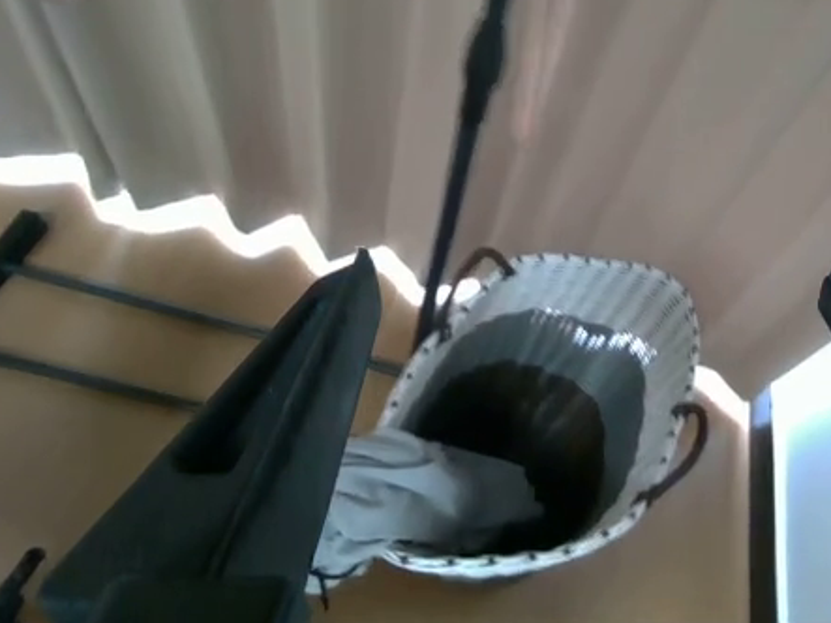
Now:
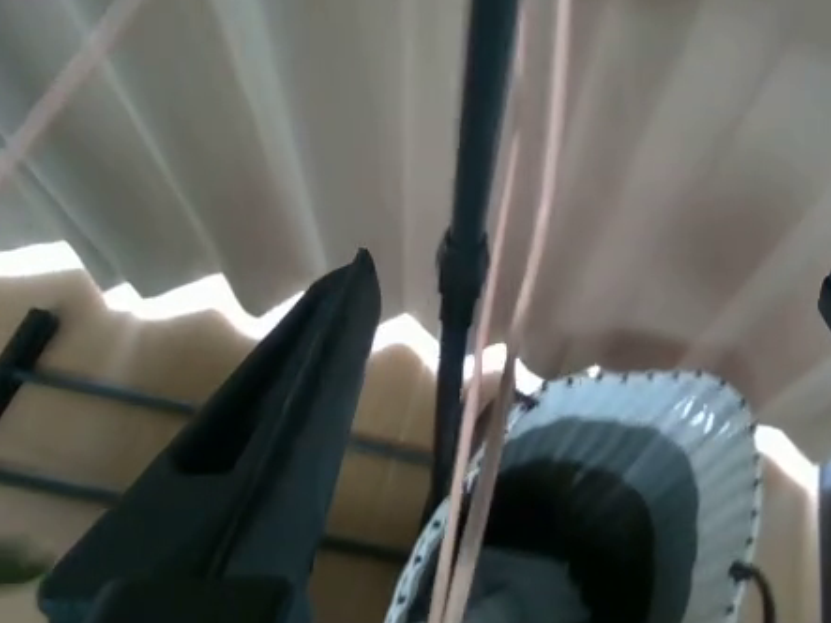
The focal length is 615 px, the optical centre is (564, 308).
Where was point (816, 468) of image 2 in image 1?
[748, 404]
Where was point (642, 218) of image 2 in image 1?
[601, 137]
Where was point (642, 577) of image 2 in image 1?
[591, 473]
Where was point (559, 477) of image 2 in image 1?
[524, 380]
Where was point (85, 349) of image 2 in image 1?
[74, 251]
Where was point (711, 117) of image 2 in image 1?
[660, 36]
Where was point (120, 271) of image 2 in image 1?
[124, 178]
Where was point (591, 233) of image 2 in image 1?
[557, 152]
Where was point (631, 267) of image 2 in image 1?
[589, 190]
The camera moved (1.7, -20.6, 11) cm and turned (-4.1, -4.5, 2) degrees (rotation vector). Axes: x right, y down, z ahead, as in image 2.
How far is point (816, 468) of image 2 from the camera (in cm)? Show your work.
In image 1: (748, 404)
Lens distortion: small
Without the rotation = (748, 404) rotated by (4.1, 4.5, -2) degrees = (803, 354)
Disparity in y = 354 - 468 = -114 px
Pixels from centre = 354 - 308 = 46 px
Depth = (focal length * move down - pixels from centre * move ahead) / disparity = (615 * (-20.6) - 46 * 11) / (-114) = (-12669 - 506) / (-114) = -13175 / (-114) = 115.6 cm
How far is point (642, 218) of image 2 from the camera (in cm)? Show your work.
In image 1: (601, 137)
Lens distortion: small
Without the rotation = (601, 137) rotated by (4.1, 4.5, -2) degrees = (644, 85)
Disparity in y = 85 - 218 = -133 px
Pixels from centre = 85 - 308 = -223 px
Depth = (focal length * move down - pixels from centre * move ahead) / disparity = (615 * (-20.6) - (-223) * 11) / (-133) = (-12669 - (-2453)) / (-133) = -10216 / (-133) = 76.8 cm
